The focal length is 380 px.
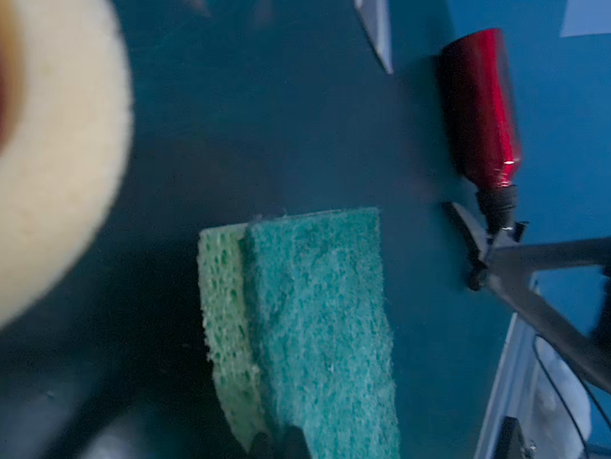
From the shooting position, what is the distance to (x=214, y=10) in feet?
0.497

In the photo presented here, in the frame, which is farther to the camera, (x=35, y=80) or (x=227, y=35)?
(x=227, y=35)

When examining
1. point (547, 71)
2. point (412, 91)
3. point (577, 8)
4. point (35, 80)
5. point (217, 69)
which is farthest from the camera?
point (547, 71)

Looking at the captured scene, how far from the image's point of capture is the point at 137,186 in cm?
11.9

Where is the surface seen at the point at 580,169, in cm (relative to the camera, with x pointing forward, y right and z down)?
(45.7, 30.5, -6.3)

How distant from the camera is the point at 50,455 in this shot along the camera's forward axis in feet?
0.308

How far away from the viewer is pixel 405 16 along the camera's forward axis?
0.300 m

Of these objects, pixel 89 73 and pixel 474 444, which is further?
pixel 474 444

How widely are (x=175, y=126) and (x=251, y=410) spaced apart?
0.295 feet

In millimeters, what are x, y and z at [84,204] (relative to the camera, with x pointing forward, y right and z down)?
(71, -43, -4)

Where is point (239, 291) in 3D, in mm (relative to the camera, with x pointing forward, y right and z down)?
(100, -18, 15)

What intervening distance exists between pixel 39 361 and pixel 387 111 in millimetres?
230

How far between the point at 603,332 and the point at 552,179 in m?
0.355

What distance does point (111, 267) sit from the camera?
11.1 cm

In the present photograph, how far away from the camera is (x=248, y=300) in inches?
3.93

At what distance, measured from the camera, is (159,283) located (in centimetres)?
12.2

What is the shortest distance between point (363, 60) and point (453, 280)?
6.80 inches

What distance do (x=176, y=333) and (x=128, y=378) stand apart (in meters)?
0.019

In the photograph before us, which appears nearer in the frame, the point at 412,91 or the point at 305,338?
the point at 305,338

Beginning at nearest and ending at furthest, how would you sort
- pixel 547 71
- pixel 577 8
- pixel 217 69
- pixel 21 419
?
pixel 21 419 → pixel 217 69 → pixel 577 8 → pixel 547 71

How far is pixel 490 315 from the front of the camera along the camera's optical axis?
0.372 meters

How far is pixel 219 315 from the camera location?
101mm

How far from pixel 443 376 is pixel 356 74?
20.0cm
